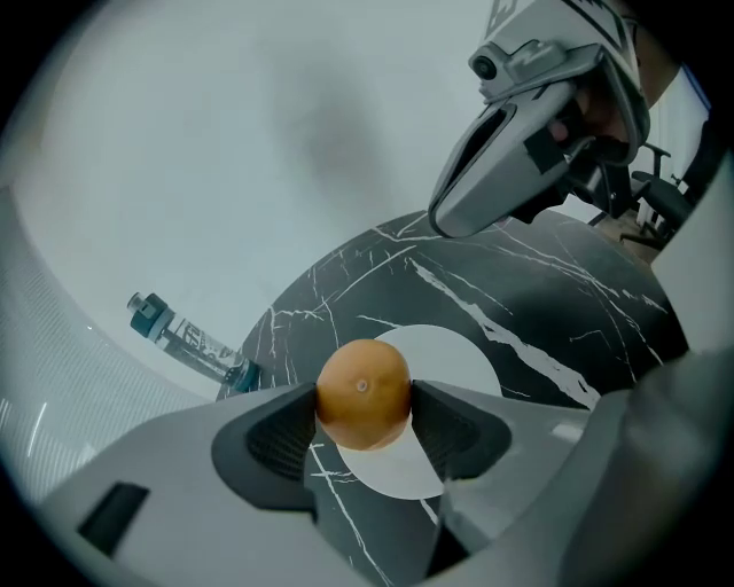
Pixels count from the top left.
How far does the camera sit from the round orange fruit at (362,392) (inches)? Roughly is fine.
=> about 3 in
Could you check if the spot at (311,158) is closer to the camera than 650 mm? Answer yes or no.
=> yes
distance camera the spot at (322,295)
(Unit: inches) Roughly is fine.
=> about 14 in
